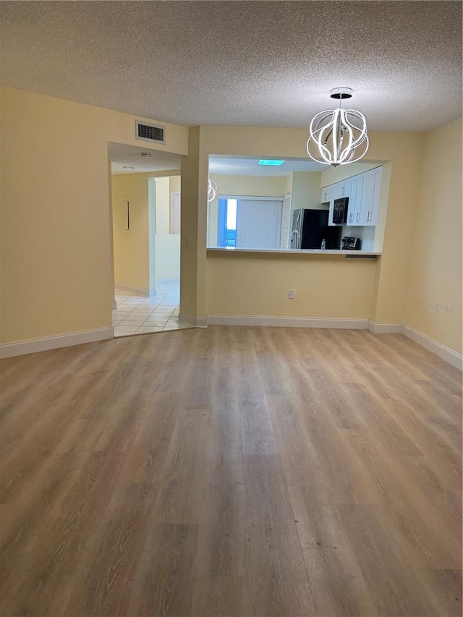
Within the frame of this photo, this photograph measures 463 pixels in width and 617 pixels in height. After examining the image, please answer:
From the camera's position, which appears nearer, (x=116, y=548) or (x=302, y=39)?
(x=116, y=548)

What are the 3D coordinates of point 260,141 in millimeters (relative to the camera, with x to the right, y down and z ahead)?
(343, -2006, 4629)

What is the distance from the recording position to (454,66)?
2609 mm

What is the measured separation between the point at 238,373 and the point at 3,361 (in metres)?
2.20

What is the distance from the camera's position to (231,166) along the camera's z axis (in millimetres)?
7324

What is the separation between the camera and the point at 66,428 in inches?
97.3

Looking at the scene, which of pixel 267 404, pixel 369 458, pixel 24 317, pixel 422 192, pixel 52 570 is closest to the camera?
pixel 52 570

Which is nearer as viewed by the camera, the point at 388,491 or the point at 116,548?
the point at 116,548

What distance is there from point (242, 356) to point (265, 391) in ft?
2.94

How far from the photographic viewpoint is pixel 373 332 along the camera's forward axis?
505cm

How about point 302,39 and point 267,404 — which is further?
point 267,404

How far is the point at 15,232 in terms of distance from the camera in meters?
3.60

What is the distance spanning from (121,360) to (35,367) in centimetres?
75

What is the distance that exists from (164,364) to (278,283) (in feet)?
7.03

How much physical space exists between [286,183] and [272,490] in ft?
24.7

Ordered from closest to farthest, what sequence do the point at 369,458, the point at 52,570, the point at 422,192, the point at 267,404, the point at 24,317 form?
the point at 52,570
the point at 369,458
the point at 267,404
the point at 24,317
the point at 422,192

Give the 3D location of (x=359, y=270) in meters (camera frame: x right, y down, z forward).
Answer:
(1.69, -0.50, 5.10)

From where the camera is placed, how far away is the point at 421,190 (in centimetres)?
465

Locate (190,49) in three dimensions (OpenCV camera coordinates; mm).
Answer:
(-263, -1666, 2480)

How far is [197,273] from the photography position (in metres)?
4.94

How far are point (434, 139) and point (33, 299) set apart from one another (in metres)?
4.66

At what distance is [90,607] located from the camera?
4.39ft

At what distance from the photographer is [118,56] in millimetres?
2629
